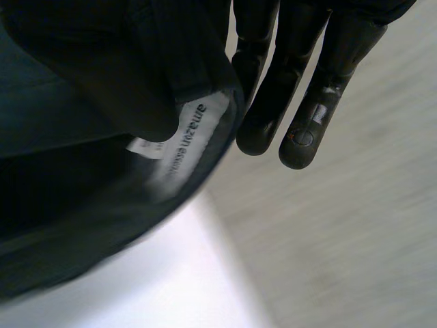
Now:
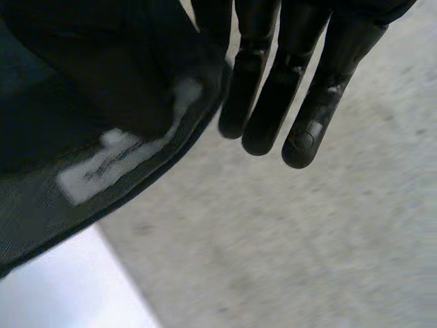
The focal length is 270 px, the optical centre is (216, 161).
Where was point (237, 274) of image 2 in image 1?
[319, 272]
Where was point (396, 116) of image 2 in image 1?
out of view
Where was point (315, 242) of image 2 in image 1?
[407, 257]
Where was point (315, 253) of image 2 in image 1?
[406, 269]
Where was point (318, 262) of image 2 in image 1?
[409, 278]
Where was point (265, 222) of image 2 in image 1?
[352, 229]
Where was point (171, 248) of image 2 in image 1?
[261, 238]
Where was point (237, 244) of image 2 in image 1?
[321, 245]
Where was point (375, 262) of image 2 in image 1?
out of view
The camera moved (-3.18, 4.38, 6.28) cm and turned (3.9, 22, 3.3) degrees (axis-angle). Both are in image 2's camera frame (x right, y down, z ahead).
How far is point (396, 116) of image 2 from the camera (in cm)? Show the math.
Match in image 1: out of view, so can't triangulate
Depth ≈ 50.6 cm
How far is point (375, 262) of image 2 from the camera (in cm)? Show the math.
Match in image 1: out of view, so can't triangulate
Depth ≈ 47.7 cm
